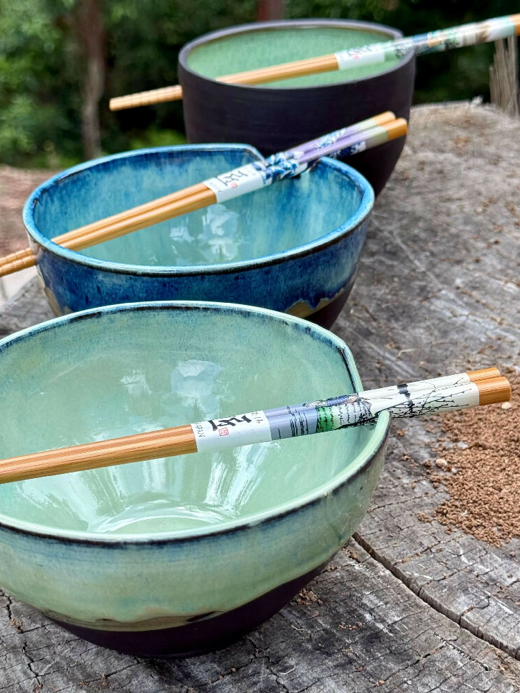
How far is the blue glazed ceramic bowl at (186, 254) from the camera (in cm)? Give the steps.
Edges: (23, 224), (366, 237)
Physical span: about 16.0 cm
Apparent span = sqrt((366 - 23)^2 + (237 - 224)^2) = 343 px
Focal length: about 1840 px
Depth = focal length * physical span / apparent span = 1840 * 16.0 / 343 = 85.8 cm
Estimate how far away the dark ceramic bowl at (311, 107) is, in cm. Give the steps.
Edges: (182, 107), (411, 107)
Physical span: about 11.4 cm
Apparent span = 411 - 182 = 229 px
Depth = focal length * physical span / apparent span = 1840 * 11.4 / 229 = 91.6 cm
